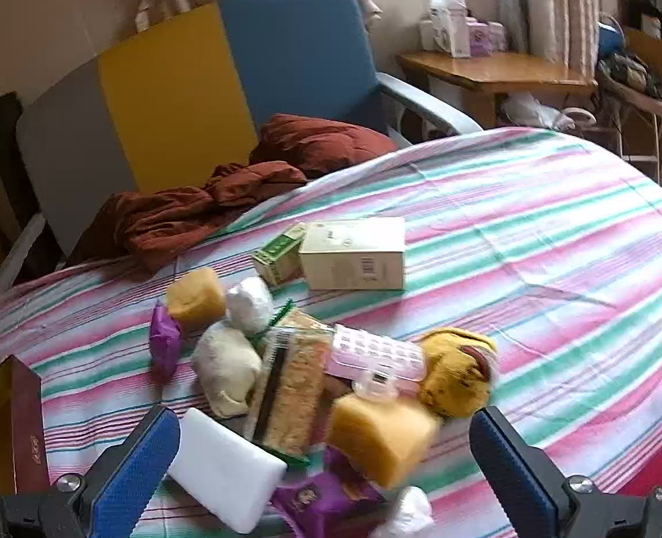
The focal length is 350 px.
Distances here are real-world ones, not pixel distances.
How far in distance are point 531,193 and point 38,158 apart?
1.277 metres

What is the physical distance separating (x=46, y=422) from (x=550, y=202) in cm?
68.5

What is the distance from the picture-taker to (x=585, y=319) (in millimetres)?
269

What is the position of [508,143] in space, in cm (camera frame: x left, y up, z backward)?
(-30.3, 22.0, -52.5)

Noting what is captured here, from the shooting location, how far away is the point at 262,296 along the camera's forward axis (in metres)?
0.284

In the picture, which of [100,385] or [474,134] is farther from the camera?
[474,134]

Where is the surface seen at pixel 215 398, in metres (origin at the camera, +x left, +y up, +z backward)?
(0.090, -0.098, -0.249)

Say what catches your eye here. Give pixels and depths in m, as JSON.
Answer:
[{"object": "purple packet", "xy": [317, 504], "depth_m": 0.176}, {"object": "striped bedspread", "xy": [561, 258], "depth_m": 0.330}]

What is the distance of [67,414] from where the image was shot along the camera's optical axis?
11.18 inches

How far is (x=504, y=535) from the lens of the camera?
0.517 feet

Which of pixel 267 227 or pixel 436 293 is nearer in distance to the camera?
pixel 436 293

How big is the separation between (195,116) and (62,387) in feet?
2.576

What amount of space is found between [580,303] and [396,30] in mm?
1242

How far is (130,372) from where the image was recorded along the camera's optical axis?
314mm

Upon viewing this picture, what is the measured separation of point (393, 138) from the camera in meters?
1.030

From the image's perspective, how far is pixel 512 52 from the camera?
1.098 metres

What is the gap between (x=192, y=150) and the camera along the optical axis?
0.905 metres

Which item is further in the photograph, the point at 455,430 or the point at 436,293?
the point at 436,293
